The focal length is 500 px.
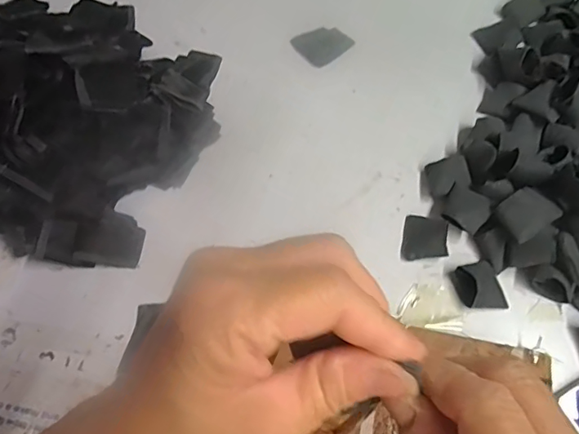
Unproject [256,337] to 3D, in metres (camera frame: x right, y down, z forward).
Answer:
(-0.009, 0.033, 0.136)

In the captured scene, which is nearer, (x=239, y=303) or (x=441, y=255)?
(x=239, y=303)

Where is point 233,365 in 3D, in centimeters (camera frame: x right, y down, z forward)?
(-1.6, 4.2, 13.9)

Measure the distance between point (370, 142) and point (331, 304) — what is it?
37.2 cm

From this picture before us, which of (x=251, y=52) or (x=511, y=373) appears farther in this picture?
(x=251, y=52)

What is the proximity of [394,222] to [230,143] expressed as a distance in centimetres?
17.3

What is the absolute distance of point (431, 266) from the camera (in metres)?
0.435

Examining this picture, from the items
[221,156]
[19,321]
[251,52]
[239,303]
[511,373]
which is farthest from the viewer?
[251,52]

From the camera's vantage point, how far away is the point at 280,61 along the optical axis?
0.540 metres

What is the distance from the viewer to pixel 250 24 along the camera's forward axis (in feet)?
1.860

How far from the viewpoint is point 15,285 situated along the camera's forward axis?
415 mm

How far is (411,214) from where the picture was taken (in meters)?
0.458

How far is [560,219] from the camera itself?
1.375 feet

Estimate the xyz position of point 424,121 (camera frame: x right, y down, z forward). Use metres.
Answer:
(0.137, -0.098, 0.509)

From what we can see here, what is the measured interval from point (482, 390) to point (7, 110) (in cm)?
39.0

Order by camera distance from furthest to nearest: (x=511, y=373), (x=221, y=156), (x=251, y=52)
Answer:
(x=251, y=52)
(x=221, y=156)
(x=511, y=373)

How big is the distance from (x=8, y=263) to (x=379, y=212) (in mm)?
331

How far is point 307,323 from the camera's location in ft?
0.461

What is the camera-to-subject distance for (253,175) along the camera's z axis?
469 millimetres

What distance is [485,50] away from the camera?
0.553 metres

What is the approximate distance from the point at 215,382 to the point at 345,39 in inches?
19.04

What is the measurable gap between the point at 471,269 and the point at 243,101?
27.1 centimetres

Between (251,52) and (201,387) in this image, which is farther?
(251,52)
